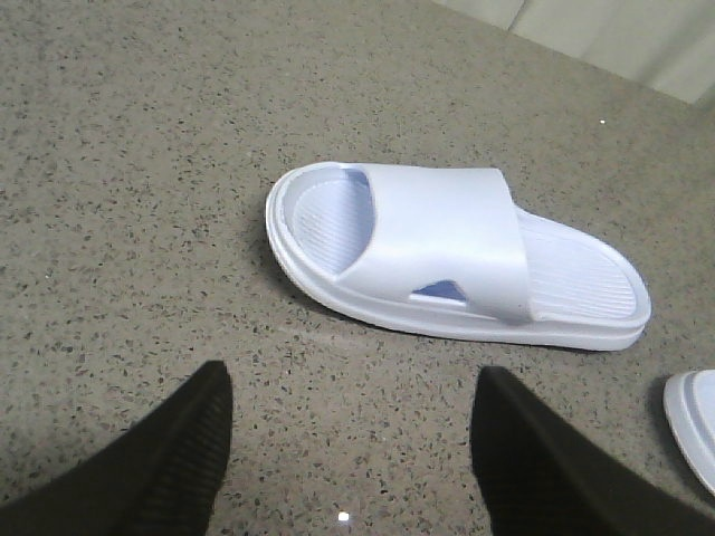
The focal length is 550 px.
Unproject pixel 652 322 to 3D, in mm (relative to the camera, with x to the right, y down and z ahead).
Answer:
(198, 51, 374)

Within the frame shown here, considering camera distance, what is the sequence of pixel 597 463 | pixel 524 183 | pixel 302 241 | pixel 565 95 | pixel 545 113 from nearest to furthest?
pixel 597 463
pixel 302 241
pixel 524 183
pixel 545 113
pixel 565 95

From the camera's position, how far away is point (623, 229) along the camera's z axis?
1.403 feet

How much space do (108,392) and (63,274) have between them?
0.056 meters

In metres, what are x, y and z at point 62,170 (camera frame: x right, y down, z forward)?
(-0.140, -0.036, 0.263)

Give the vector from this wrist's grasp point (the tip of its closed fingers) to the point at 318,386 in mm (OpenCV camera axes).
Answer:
(-17, 31, 132)

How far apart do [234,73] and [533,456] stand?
323 millimetres

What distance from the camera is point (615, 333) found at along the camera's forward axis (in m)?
0.314

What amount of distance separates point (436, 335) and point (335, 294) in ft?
0.205

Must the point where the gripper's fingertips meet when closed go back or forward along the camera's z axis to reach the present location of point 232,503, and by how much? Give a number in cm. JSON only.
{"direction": "forward", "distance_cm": 9.1}

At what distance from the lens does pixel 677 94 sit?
638 millimetres

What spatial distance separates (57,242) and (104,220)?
0.074 feet

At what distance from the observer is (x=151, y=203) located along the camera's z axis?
0.890 ft

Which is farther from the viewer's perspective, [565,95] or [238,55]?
[565,95]

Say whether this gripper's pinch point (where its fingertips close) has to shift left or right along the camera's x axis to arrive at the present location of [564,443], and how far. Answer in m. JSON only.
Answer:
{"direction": "right", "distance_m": 0.032}

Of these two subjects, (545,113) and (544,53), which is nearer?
(545,113)

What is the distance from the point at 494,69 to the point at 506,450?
459 millimetres

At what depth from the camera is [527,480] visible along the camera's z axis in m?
0.087

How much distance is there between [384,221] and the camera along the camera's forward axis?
263 mm

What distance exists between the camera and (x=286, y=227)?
25.1cm

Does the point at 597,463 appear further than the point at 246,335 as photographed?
No

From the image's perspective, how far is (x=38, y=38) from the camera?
30.5 centimetres

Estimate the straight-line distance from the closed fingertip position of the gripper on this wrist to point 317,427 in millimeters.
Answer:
131

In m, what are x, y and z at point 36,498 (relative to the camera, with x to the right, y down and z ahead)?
(-0.038, 0.030, 0.066)

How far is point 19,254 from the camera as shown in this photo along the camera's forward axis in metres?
0.231

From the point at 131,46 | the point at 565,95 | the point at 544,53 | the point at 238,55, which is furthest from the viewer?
the point at 544,53

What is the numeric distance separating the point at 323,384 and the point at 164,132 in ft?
0.531
